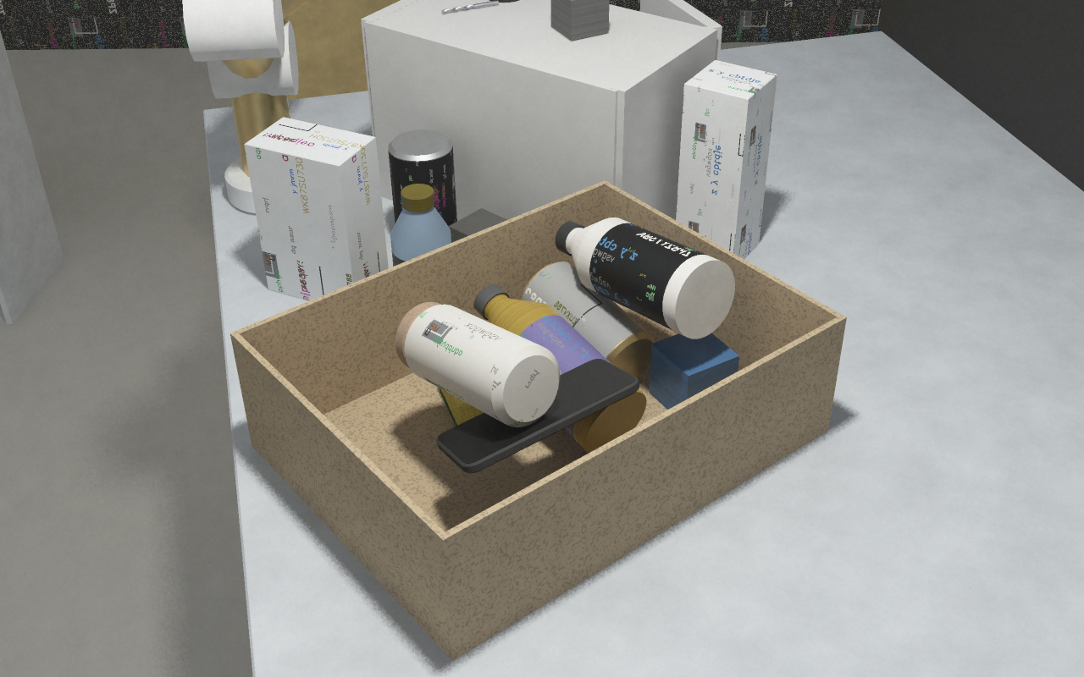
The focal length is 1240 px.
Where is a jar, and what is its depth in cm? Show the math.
Location: (478, 362)
Edges: (459, 398), (495, 325)
Apparent span = sqrt((495 - 459)^2 + (398 - 325)^2) = 81 px
Real span ≈ 6.1 cm
Depth = focal length * real span / apparent span = 1240 * 6.1 / 81 = 93.4 cm
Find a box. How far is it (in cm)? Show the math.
Location: (317, 206)
Edges: (256, 215), (380, 194)
Apparent span = sqrt((380 - 256)^2 + (215 - 194)^2) = 126 px
Real span ≈ 12.4 cm
Depth = focal length * real span / apparent span = 1240 * 12.4 / 126 = 122.0 cm
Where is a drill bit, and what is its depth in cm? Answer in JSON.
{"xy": [472, 7], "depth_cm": 132.3}
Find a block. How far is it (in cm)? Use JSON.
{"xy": [688, 367], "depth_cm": 106.0}
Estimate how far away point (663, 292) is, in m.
1.01
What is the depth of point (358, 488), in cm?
89.9
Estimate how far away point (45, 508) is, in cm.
236.9
